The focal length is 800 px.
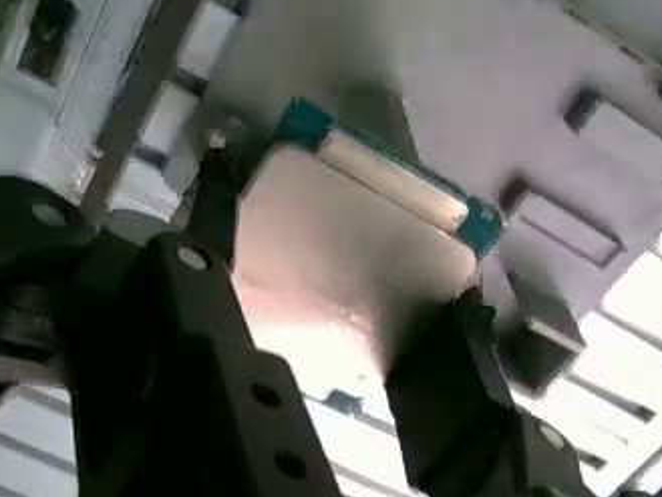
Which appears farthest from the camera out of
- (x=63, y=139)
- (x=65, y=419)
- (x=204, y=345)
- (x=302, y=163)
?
(x=65, y=419)

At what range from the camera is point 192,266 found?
106mm

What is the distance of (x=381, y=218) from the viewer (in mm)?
141

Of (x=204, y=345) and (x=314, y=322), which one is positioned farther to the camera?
(x=314, y=322)

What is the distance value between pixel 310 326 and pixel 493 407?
0.125 feet

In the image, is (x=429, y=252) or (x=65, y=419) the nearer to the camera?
(x=429, y=252)

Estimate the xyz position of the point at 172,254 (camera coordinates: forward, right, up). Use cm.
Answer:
(10.6, -2.1, -0.1)

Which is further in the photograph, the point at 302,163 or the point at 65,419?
the point at 65,419

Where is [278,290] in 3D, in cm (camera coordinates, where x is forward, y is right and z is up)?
(14.4, -1.0, -0.8)

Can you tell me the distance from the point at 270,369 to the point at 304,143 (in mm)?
60

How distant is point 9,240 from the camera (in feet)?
0.314

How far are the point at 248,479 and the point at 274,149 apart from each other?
0.075 meters

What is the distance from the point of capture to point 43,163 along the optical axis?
0.369 m

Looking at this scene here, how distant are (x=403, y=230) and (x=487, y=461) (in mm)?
43

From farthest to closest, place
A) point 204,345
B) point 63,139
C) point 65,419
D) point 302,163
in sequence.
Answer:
point 65,419, point 63,139, point 302,163, point 204,345

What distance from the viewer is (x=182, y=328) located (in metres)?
0.091

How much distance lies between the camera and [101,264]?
106 millimetres

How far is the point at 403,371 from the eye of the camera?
152 mm

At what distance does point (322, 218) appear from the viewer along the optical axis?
14.0cm

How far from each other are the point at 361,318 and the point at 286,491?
78 millimetres

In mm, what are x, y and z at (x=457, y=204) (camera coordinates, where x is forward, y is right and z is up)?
(147, 22, 8)

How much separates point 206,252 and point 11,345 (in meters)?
0.029

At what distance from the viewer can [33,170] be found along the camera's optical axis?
1.216ft
